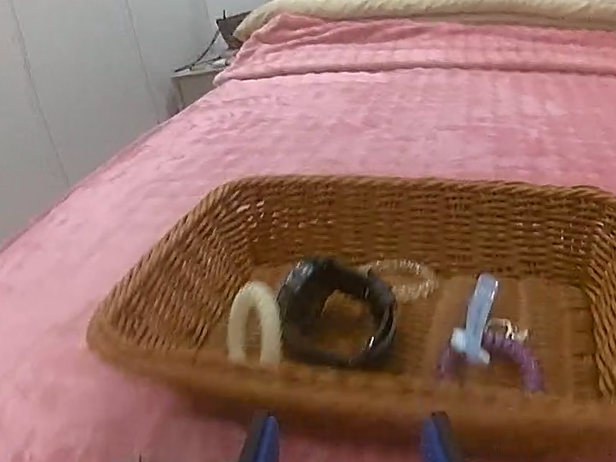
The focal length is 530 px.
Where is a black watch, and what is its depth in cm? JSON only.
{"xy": [314, 278], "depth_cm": 27.2}
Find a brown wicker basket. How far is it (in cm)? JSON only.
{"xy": [575, 262], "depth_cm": 31.6}
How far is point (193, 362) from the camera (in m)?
0.221
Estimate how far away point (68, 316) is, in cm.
36.9
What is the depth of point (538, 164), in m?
0.479
